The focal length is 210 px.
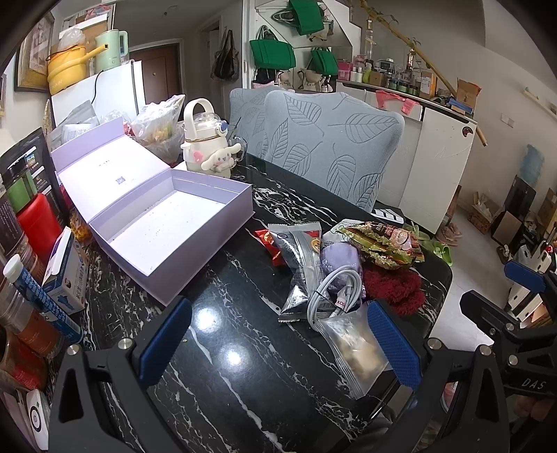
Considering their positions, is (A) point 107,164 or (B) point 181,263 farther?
(A) point 107,164

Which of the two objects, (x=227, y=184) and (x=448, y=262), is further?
(x=448, y=262)

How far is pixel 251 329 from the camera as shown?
8.62 inches

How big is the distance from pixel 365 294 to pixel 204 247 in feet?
0.700

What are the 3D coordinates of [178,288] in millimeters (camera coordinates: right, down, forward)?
(-127, 67, 247)

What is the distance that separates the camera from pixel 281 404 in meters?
0.156

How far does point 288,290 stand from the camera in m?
0.260

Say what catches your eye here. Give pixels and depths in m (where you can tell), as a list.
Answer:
- lavender gift box [167, 223]: 0.353 m
- coiled white cable [336, 289]
- black marble table [243, 366]: 0.186 m
- clear zip bag [355, 348]
- cream cartoon-dog bottle [209, 139]: 0.366 m

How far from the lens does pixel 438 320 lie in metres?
0.907

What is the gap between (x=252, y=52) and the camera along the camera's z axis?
4.711 ft

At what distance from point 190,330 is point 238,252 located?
0.133 metres

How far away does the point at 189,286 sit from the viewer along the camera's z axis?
10.22 inches

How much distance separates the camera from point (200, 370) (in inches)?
7.01

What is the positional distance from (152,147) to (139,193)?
22.7 cm

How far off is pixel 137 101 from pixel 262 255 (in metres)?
1.079

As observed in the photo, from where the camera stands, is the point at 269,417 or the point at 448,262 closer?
the point at 269,417

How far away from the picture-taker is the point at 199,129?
34.8 centimetres

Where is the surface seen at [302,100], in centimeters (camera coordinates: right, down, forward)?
(7.6, -41.4, 55.7)
